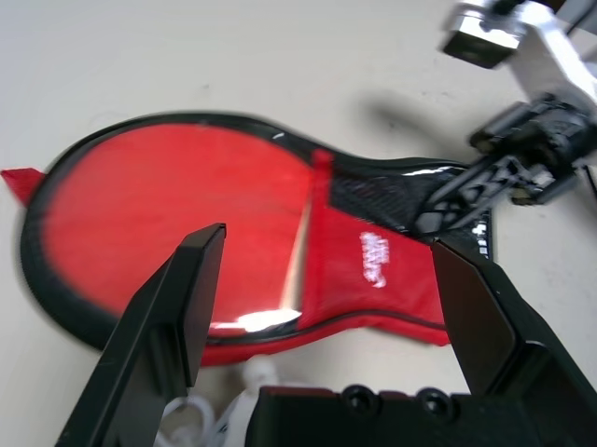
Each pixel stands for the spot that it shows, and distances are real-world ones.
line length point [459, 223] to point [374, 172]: 2.8 inches
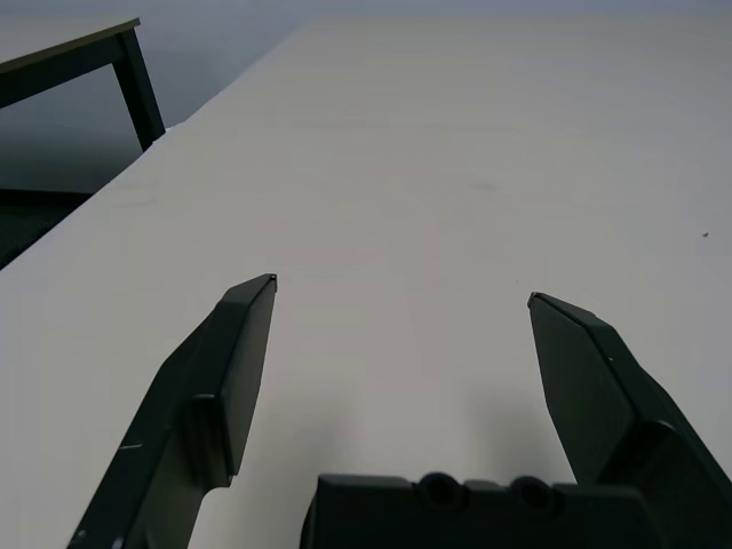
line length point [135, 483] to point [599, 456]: 3.3 inches
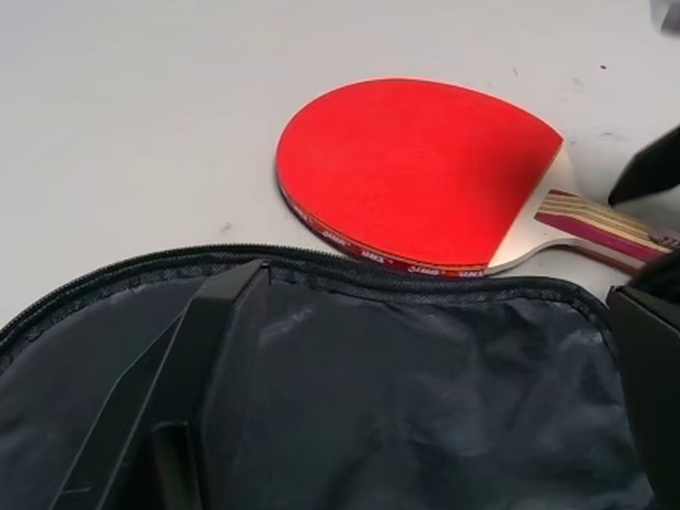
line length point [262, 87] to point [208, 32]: 3.1 inches
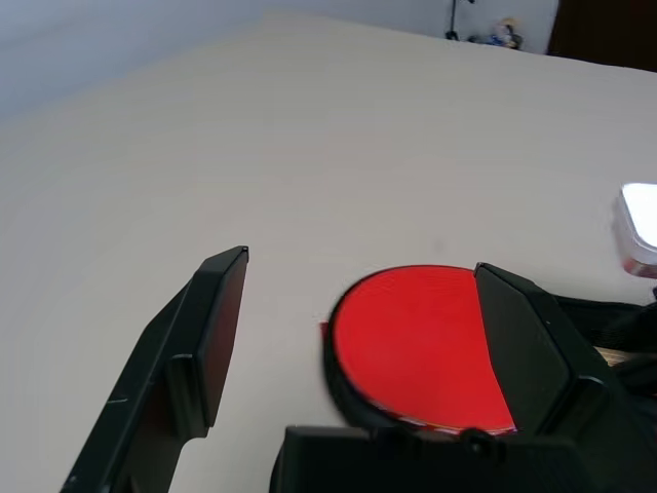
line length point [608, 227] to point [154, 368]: 17.0 inches
